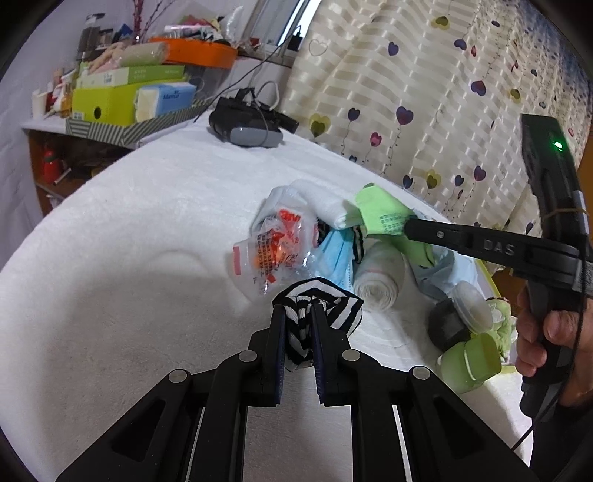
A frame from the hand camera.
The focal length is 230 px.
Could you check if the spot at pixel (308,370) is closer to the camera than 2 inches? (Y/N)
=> N
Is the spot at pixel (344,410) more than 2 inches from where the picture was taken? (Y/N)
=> Y
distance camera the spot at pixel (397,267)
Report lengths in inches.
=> 7.8 inches
